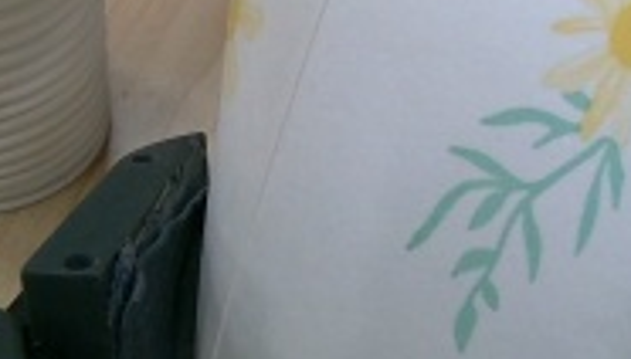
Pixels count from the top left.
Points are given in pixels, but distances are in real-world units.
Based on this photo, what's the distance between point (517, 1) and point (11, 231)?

17.3 cm

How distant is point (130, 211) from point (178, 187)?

0.9 cm

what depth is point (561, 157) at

6.7 cm

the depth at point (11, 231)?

20.4 cm

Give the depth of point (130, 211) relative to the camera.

8.2 cm

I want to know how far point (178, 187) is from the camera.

9.0 cm

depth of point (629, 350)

7.1 cm

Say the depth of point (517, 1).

6.6 cm

